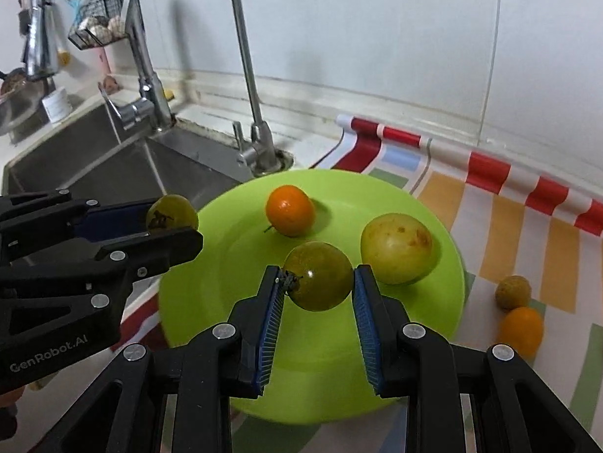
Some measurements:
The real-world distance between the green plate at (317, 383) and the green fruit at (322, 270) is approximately 9.0 centimetres.
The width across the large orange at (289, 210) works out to 4.1 centimetres.
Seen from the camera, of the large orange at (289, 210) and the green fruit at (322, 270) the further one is the large orange.
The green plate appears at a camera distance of 14.8 centimetres.
